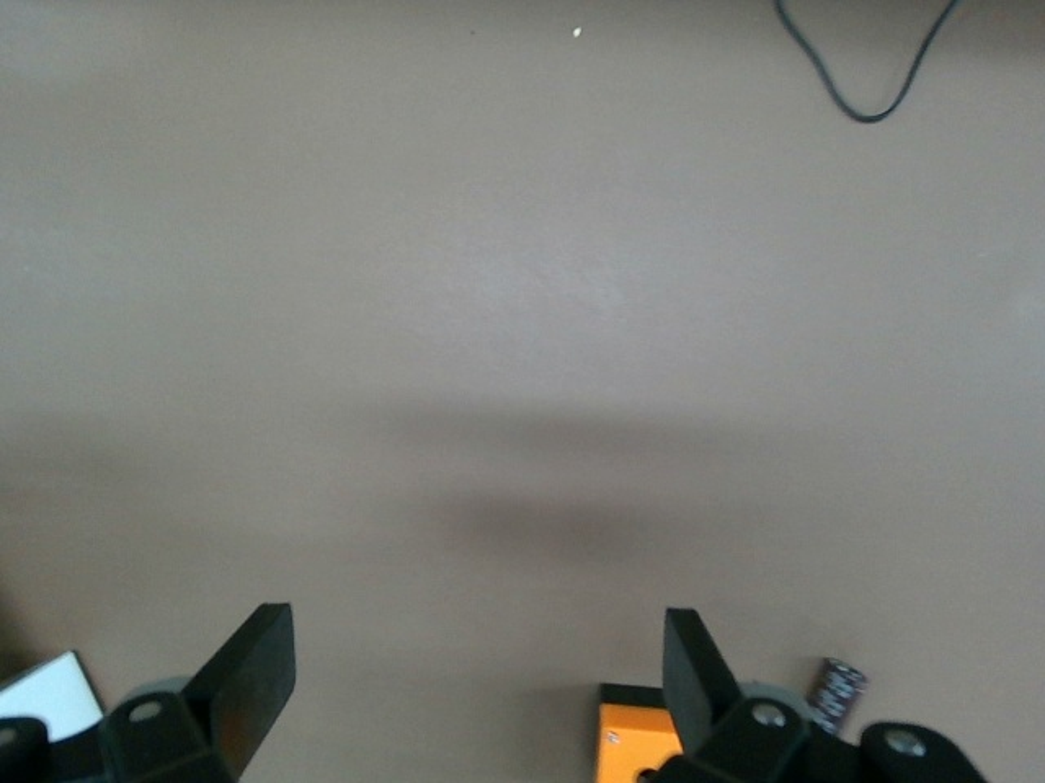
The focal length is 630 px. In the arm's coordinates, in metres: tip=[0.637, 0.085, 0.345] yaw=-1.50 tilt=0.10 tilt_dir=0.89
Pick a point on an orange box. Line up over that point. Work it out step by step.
Orange box: at (629, 743)
Where the gripper would land: (539, 446)
Error right in the image ≈ 0.065 m
Error up in the image ≈ -0.213 m
Image right, in the arm's axes = (cos(yaw), sin(yaw)) = (cos(-1.50), sin(-1.50)) = (0.071, -0.997)
Image up, in the arm's axes = (-sin(yaw), cos(yaw)) = (0.997, 0.071)
Move = error right * image right + error up * image up = 0.065 * (0.071, -0.997) + (-0.213) * (0.997, 0.071) = (-0.208, -0.080) m
Goal = tip + move = (0.637, 0.085) + (-0.208, -0.080) = (0.429, 0.005) m
Length of the move = sqrt((-0.208)^2 + (-0.080)^2) = 0.223 m
Already lined up (within 0.02 m)? 0.223 >= 0.02, so no
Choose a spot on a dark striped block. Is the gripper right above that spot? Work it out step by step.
Dark striped block: at (838, 694)
Where the gripper would land: (539, 446)
Error right in the image ≈ 0.229 m
Error up in the image ≈ -0.193 m
Image right, in the arm's axes = (cos(yaw), sin(yaw)) = (cos(-1.50), sin(-1.50)) = (0.071, -0.997)
Image up, in the arm's axes = (-sin(yaw), cos(yaw)) = (0.997, 0.071)
Move = error right * image right + error up * image up = 0.229 * (0.071, -0.997) + (-0.193) * (0.997, 0.071) = (-0.176, -0.242) m
Goal = tip + move = (0.637, 0.085) + (-0.176, -0.242) = (0.461, -0.157) m
Length of the move = sqrt((-0.176)^2 + (-0.242)^2) = 0.299 m
Lined up (within 0.02 m)? 0.299 >= 0.02, so no
